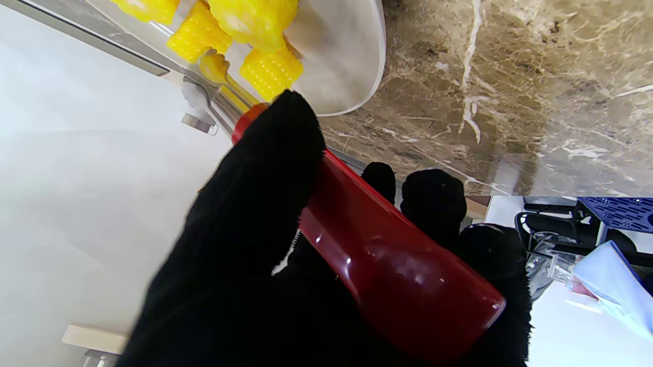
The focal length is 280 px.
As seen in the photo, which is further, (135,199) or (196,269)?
(135,199)

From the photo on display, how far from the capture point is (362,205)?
0.291 ft

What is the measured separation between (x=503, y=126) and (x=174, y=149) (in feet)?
1.604

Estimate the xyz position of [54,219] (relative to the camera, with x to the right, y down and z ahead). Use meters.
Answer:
(-0.424, 0.049, 0.422)

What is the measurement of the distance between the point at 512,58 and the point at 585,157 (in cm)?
13.8

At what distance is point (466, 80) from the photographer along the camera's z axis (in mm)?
202

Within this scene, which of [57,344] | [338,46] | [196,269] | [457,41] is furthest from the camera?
[57,344]

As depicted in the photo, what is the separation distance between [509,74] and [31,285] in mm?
639

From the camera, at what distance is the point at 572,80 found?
6.60 inches

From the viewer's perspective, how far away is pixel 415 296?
0.258 ft

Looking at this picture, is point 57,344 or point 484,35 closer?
point 484,35

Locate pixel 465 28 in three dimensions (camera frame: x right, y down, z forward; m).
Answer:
(0.079, -0.093, 0.162)

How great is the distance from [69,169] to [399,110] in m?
0.510

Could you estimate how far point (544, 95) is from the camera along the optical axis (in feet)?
0.616

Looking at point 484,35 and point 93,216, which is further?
point 93,216

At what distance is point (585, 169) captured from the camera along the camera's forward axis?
0.256 meters

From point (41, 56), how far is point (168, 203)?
1.007ft

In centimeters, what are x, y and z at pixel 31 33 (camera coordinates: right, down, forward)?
(-48.2, -24.9, 43.8)

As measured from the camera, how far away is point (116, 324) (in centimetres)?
42.7

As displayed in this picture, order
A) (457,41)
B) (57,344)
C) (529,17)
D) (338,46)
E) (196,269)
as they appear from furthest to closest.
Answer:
(57,344) > (338,46) > (457,41) > (529,17) > (196,269)

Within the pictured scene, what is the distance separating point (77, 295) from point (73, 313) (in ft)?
0.085

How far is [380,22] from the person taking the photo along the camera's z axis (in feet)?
0.425

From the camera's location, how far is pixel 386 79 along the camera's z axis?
236 mm
